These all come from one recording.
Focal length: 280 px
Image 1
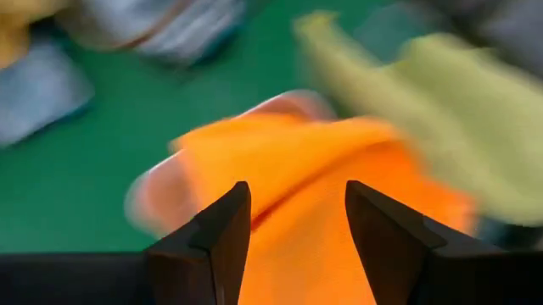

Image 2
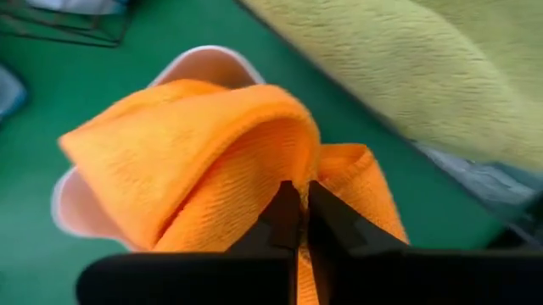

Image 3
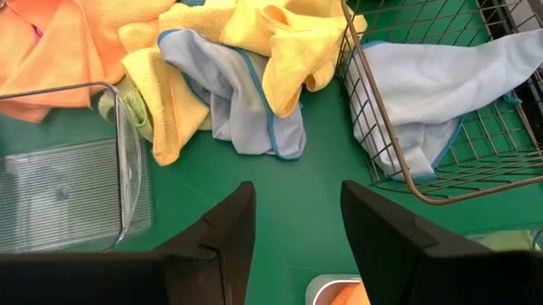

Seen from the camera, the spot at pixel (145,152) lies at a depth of 34.4 centimeters.
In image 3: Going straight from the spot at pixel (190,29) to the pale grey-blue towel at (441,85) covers 30.4 centimeters.
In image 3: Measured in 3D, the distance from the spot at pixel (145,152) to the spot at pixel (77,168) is 8.6 centimeters.
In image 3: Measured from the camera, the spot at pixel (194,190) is 34.1 centimeters away.
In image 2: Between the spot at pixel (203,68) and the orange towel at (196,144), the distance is 5.4 centimeters.
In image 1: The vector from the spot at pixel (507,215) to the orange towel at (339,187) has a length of 14.0 centimeters.
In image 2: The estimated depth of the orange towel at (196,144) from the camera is 9.8 centimeters.
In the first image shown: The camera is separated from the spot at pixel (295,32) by 29.0 centimeters.
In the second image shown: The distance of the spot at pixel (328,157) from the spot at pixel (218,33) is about 14.7 centimeters.
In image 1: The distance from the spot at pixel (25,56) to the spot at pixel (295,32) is 25.2 centimeters.
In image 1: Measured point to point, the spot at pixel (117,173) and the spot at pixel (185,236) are 24.2 centimeters apart.
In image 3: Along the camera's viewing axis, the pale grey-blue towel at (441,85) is 33.5 centimeters out.
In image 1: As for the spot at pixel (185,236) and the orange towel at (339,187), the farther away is the orange towel at (339,187).
